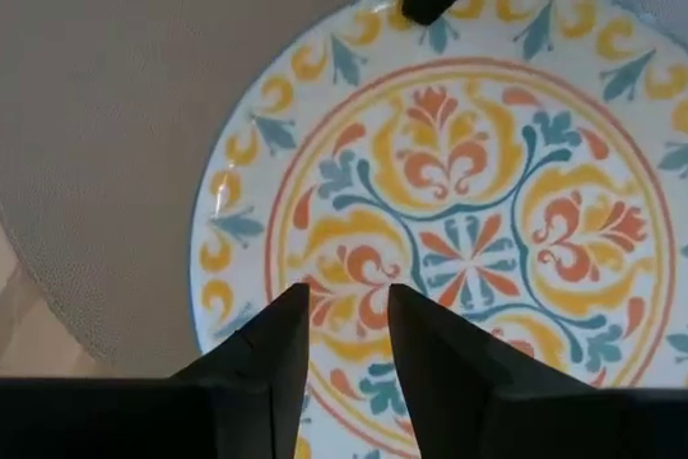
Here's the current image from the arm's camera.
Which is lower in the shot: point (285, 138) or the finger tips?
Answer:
the finger tips
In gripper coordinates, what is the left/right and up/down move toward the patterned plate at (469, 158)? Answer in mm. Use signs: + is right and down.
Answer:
(50, -29)
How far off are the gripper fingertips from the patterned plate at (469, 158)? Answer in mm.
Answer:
84
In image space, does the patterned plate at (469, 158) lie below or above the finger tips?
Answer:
above
